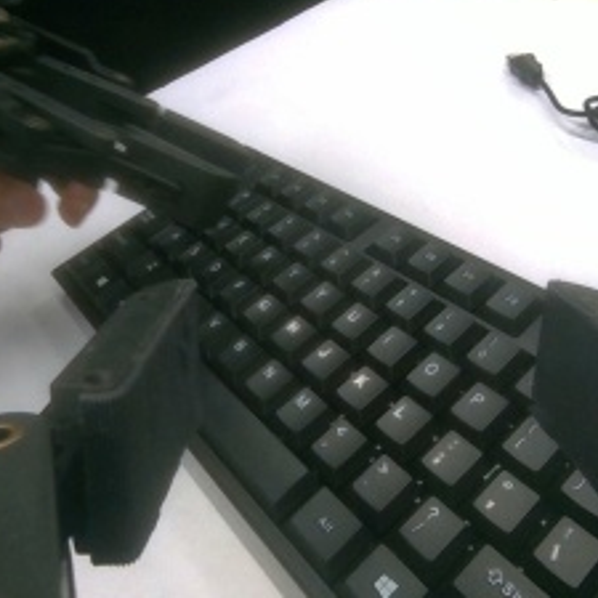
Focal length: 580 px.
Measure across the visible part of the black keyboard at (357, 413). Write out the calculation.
True size ≈ 12.3 cm
Edge pixels: (240, 507), (525, 281)
Size in the image = √((525 − 240)² + (507 − 281)²) = 364 px
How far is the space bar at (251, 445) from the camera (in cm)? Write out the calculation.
True size ≈ 1.7 cm
Edge pixels: (228, 467), (267, 431)
Size in the image = √((267 − 228)² + (467 − 431)²) = 53 px
Distance = focal length × true size ÷ size in the image = 580 × 1.7 ÷ 53 = 18.6 cm
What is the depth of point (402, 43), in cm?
41.9
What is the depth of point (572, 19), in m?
0.387
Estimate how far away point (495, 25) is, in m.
0.407
